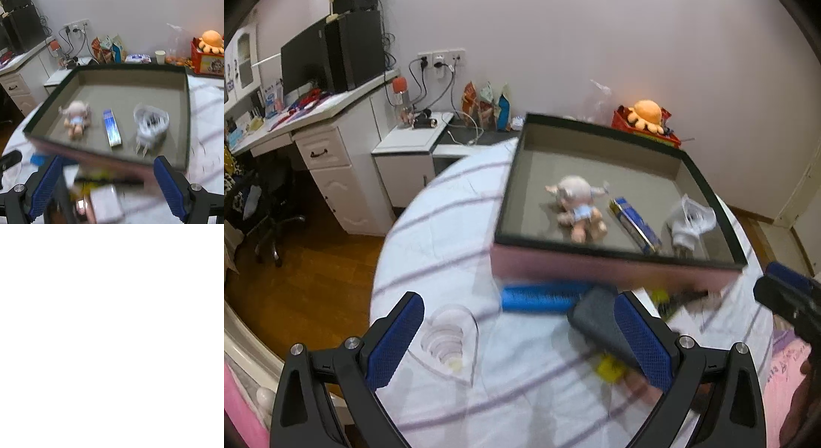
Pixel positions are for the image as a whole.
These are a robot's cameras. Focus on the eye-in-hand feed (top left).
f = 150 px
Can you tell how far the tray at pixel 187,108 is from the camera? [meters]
about 0.220m
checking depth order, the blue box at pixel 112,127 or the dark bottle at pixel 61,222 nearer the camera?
the dark bottle
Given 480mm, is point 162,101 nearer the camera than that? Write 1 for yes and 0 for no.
1
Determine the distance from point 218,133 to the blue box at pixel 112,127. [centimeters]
about 19.6cm
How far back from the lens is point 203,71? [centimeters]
about 84.1cm
